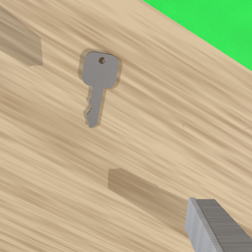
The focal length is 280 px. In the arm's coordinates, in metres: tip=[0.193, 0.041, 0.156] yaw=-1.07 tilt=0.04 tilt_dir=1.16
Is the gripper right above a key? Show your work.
Key: pixel (98, 80)
Where the gripper would land: (82, 129)
Offset right in the image ≈ 0.010 m
Offset up in the image ≈ 0.035 m
Image right, in the arm's axes = (cos(yaw), sin(yaw)) = (cos(-1.07), sin(-1.07)) = (0.480, -0.877)
Image up, in the arm's axes = (-sin(yaw), cos(yaw)) = (0.877, 0.480)
Move = offset right * image right + offset up * image up = 0.010 * (0.480, -0.877) + 0.035 * (0.877, 0.480) = (0.035, 0.008) m
New position = tip + move = (0.193, 0.041) + (0.035, 0.008) = (0.228, 0.049) m
Distance to move = sqrt(0.035^2 + 0.008^2) = 0.036 m
Lined up (within 0.02 m)? 0.036 >= 0.02, so no
